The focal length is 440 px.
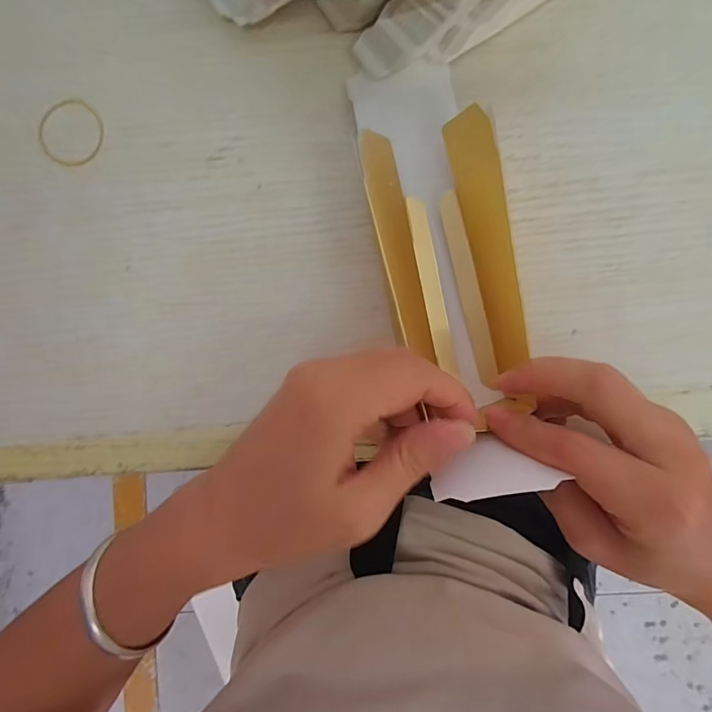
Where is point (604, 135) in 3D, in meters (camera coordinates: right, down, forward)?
(0.125, -0.111, 0.221)

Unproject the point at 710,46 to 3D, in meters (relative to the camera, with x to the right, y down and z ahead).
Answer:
(0.174, -0.152, 0.216)

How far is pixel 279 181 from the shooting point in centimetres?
23.1

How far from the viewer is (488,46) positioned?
224mm

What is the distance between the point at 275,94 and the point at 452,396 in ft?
0.601

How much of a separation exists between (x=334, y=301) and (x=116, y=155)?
0.140m

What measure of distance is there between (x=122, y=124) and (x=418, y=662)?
33.7cm

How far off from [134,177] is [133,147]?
0.053ft

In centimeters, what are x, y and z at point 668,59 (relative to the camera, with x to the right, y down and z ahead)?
(15.4, -14.6, 21.7)

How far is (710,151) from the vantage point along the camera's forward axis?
21.7 cm

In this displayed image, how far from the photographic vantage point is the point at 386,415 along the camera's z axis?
0.514 feet

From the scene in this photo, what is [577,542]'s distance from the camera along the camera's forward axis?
0.179 m

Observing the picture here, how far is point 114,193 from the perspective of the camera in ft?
0.763

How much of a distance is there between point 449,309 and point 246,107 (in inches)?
5.95

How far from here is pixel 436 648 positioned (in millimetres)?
252

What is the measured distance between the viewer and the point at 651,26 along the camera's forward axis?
0.219 m

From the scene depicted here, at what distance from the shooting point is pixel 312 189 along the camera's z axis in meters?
0.228

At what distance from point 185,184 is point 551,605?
1.216ft
